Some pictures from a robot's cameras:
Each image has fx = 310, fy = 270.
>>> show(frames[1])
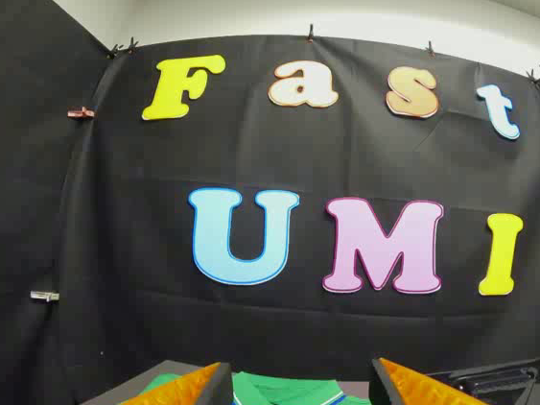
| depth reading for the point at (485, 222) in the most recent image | 86.2 cm |
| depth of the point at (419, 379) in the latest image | 9.6 cm |
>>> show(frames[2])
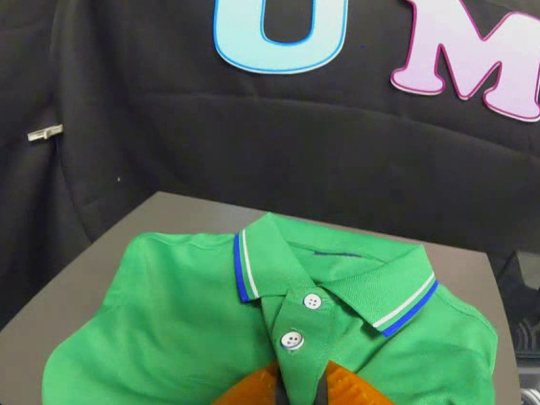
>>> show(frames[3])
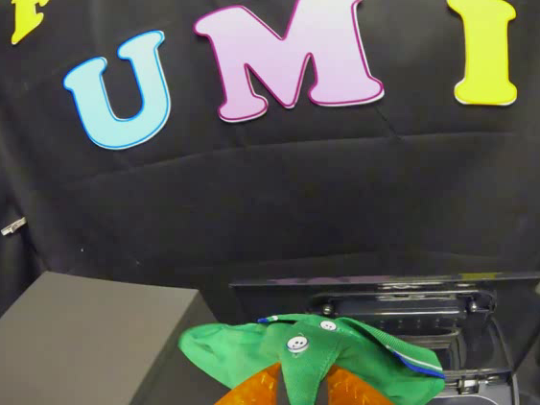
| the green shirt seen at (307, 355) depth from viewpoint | 12.3 cm |
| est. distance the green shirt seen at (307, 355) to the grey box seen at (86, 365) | 29.6 cm |
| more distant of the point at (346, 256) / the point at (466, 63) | the point at (346, 256) |
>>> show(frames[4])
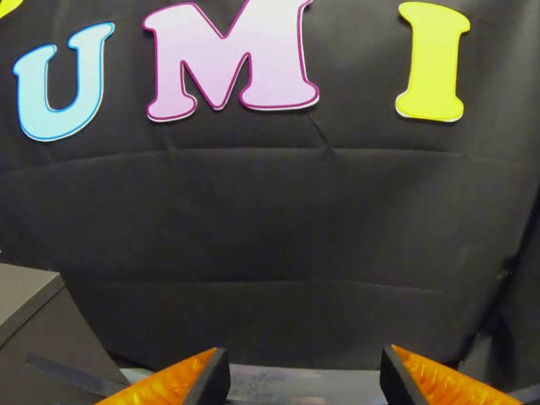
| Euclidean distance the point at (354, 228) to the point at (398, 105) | 31.9 cm |
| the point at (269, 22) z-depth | 54.4 cm |
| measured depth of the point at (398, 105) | 57.6 cm |
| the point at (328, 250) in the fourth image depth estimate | 68.0 cm |
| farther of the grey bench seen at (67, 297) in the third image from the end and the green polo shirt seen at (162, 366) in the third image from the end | the grey bench |
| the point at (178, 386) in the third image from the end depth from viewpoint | 12.4 cm |
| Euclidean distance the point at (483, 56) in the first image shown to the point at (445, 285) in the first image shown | 123.1 cm |
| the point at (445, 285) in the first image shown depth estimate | 82.0 cm |
